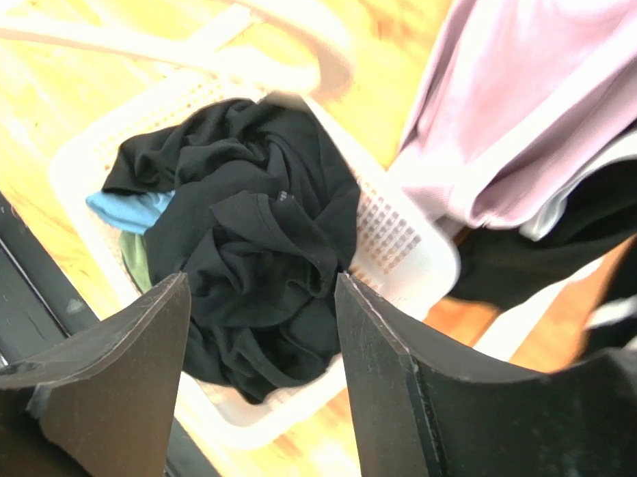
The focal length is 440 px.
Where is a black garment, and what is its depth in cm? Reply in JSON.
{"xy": [255, 228], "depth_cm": 33.1}
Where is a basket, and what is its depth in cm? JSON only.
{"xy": [407, 263], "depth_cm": 44.0}
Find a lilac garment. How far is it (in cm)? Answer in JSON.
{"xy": [558, 58], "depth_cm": 25.3}
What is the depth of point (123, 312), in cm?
10.3
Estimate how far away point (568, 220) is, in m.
0.275
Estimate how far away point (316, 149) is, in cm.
44.1
